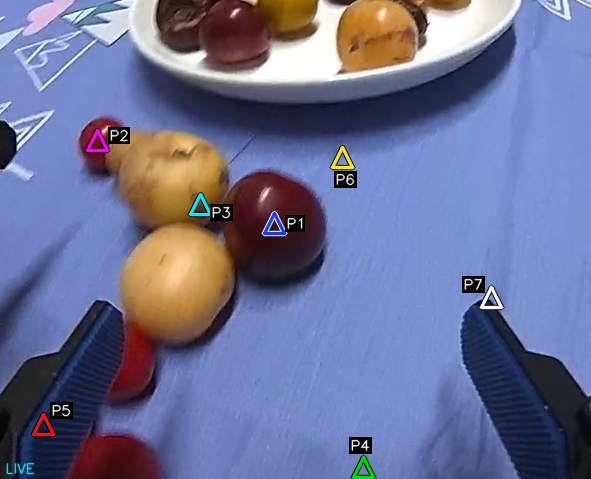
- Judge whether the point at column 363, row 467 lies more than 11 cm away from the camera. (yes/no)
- yes
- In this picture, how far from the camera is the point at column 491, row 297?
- Roughly 17.6 cm.
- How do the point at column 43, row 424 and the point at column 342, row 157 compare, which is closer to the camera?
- It's the point at column 43, row 424.
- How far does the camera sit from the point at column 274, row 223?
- It's about 17.3 cm away.
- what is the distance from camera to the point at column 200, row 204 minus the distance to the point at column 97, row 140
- Around -3.9 cm, I think.
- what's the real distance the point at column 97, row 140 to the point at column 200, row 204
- Around 8.2 cm.
